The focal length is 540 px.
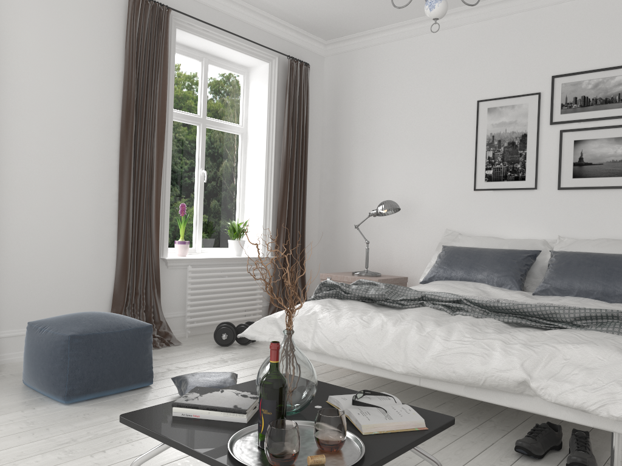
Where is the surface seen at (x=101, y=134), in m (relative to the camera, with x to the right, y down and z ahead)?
(-1.56, -0.74, 4.01)

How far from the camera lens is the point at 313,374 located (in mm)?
1830

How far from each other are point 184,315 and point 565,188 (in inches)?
131

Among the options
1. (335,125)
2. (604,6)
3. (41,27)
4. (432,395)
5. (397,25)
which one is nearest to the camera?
(432,395)

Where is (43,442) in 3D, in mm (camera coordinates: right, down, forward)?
(-1143, 894, 2302)

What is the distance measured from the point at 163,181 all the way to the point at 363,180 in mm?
2128

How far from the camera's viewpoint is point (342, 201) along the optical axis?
19.0 ft

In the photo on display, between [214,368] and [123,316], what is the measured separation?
29.8 inches

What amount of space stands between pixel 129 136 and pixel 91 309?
133cm

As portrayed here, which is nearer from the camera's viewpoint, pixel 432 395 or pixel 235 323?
pixel 432 395

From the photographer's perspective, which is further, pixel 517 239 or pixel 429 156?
pixel 429 156

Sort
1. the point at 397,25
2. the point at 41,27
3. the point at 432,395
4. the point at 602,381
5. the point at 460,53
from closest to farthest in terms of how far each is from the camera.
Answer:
the point at 602,381, the point at 432,395, the point at 41,27, the point at 460,53, the point at 397,25

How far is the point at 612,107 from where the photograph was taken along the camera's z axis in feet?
13.6

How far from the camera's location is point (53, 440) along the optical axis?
232 cm

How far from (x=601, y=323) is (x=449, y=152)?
9.18ft

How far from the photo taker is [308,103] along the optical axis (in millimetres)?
5650

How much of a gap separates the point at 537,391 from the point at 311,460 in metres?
1.17

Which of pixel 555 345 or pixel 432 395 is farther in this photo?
pixel 432 395

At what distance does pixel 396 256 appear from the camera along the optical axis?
17.5 ft

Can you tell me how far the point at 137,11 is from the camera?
411 cm

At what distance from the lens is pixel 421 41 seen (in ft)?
17.1

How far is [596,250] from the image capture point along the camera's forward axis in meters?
3.91

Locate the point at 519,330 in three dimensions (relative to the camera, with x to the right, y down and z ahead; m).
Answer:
(1.00, 0.47, 2.57)
